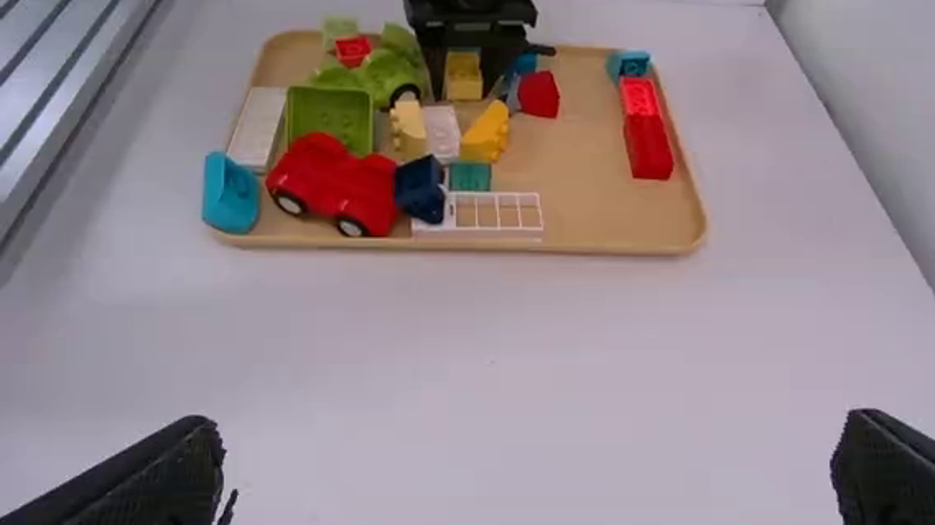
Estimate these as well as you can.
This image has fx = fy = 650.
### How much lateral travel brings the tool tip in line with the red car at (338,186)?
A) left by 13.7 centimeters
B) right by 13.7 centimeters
A) left by 13.7 centimeters

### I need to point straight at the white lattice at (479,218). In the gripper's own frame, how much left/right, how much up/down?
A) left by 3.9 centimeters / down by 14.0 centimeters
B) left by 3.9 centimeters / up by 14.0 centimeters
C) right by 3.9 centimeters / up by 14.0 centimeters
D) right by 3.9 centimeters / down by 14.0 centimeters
A) left by 3.9 centimeters / down by 14.0 centimeters

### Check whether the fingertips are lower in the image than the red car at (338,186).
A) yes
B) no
A) yes

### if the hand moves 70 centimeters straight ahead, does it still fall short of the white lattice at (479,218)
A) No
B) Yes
A) No

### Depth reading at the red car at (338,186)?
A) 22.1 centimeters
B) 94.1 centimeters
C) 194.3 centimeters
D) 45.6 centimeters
D) 45.6 centimeters

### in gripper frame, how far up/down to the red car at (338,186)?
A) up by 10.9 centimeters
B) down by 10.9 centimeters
B) down by 10.9 centimeters

